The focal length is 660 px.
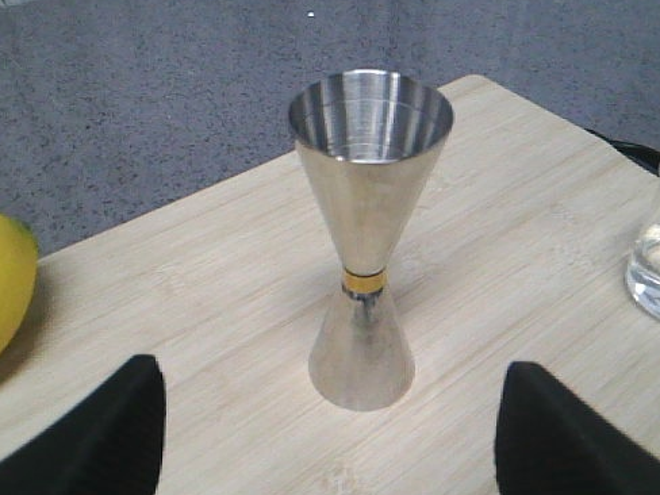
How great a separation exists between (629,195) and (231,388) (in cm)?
22.2

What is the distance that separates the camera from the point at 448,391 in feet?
0.840

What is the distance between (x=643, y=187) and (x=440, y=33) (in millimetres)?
230

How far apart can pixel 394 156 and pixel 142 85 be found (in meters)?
0.307

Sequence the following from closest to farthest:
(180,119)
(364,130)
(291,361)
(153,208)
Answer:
1. (364,130)
2. (291,361)
3. (153,208)
4. (180,119)

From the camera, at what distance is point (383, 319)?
0.774 ft

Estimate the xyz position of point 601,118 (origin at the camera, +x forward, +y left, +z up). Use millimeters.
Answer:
(425, -174, 83)

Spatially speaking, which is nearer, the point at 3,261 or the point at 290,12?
the point at 3,261

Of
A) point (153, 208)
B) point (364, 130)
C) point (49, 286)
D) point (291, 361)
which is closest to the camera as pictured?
point (364, 130)

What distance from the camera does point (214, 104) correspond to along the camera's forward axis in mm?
438

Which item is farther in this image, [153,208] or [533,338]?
[153,208]

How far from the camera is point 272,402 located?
25.3 cm

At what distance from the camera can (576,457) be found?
87 millimetres

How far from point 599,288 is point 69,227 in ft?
0.859

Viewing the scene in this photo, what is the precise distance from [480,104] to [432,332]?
18.2 cm

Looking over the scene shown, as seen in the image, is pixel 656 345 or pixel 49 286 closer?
pixel 656 345

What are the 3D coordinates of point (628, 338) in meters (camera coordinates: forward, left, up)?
(0.273, -0.121, -0.037)

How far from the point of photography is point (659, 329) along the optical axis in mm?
277

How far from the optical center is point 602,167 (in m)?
0.358

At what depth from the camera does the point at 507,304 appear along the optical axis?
0.942 feet

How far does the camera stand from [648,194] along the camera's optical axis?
340mm

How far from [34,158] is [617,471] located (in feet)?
1.260

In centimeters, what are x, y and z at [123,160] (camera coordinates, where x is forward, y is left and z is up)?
(39.3, 12.2, 5.2)
